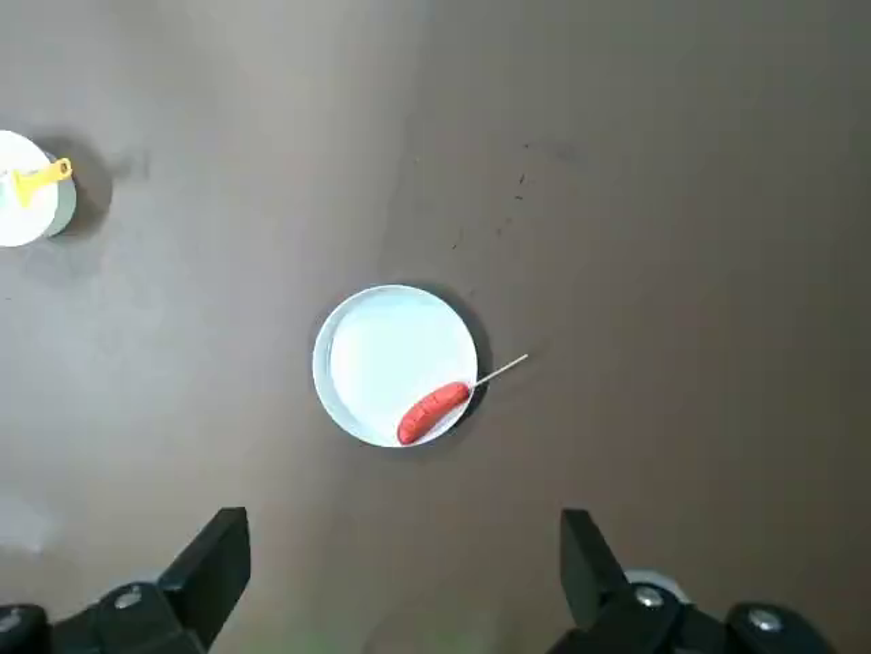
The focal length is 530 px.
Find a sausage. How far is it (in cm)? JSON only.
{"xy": [445, 398], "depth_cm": 57.5}
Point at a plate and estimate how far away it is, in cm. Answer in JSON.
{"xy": [395, 341], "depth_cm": 59.2}
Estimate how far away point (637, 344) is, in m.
0.586
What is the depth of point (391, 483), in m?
0.618
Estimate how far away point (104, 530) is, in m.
0.640
